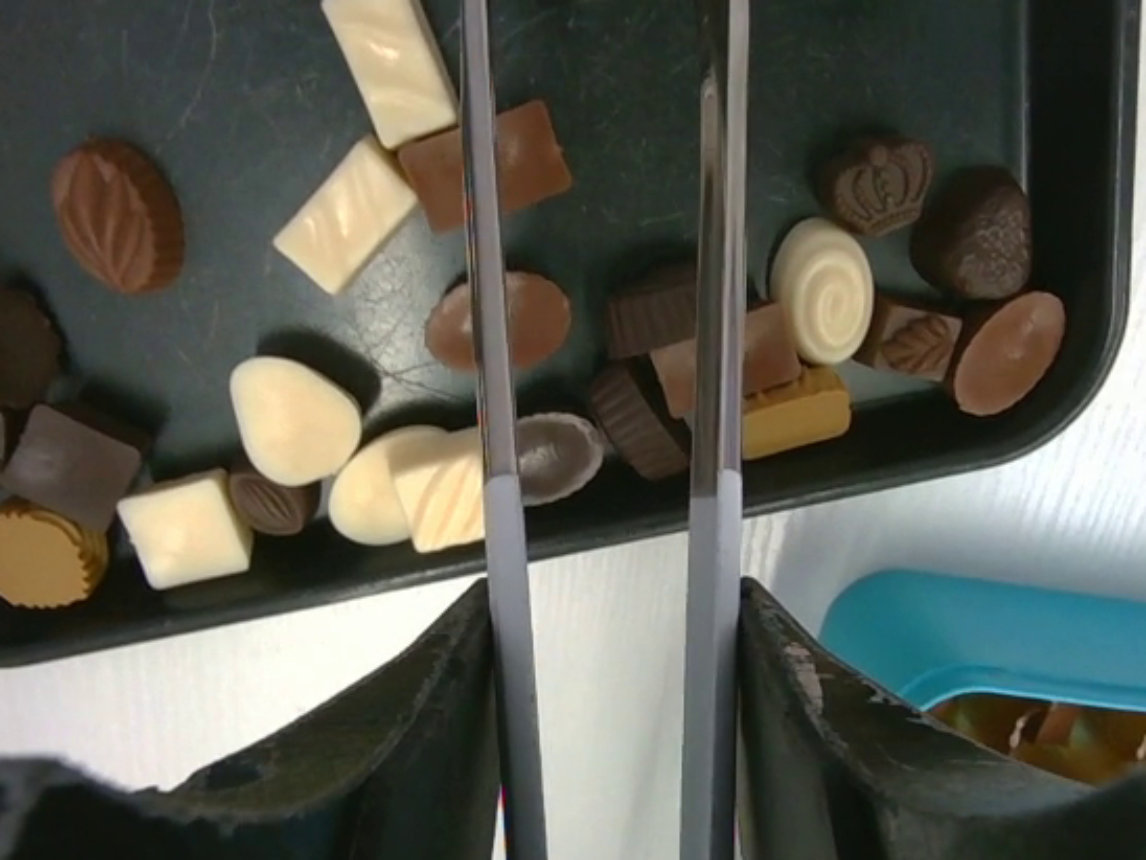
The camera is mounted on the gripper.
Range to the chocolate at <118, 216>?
20.8 centimetres

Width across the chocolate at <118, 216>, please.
2.6 centimetres

